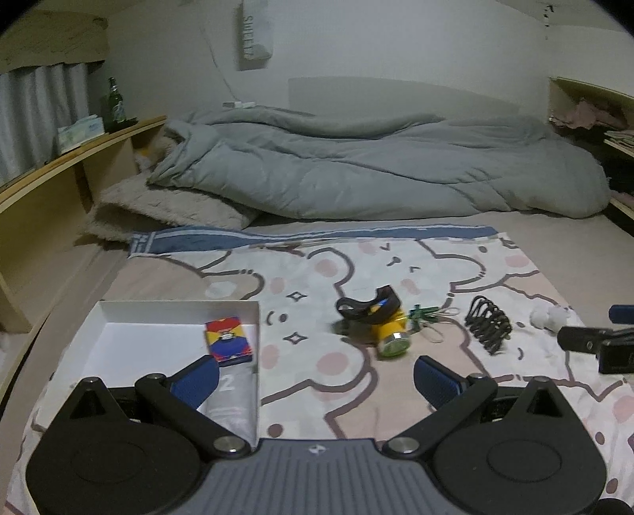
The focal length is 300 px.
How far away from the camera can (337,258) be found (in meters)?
0.613

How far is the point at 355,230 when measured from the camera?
74.5cm

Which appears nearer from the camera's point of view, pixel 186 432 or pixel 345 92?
pixel 186 432

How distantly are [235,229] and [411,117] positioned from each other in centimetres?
86.2

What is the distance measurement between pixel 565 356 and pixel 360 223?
0.618m

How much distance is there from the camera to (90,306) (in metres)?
0.526

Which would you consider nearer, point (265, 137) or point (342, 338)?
point (342, 338)

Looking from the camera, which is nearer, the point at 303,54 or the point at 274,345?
the point at 274,345

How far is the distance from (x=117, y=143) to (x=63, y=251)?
432 mm

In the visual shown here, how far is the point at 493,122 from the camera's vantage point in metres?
0.962

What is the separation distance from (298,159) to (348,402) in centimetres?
72.2

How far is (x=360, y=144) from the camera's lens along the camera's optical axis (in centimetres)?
90.0

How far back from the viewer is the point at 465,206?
0.821m

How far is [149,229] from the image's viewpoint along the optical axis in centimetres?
68.5

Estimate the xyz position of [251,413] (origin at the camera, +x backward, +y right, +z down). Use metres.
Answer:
(-0.342, -0.081, 0.154)

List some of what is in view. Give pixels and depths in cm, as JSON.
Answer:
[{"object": "grey packet", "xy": [234, 404], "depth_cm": 34.6}]

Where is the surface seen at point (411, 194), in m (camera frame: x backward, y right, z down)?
(-0.797, 0.274, -0.275)

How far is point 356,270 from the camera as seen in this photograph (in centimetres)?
59.1
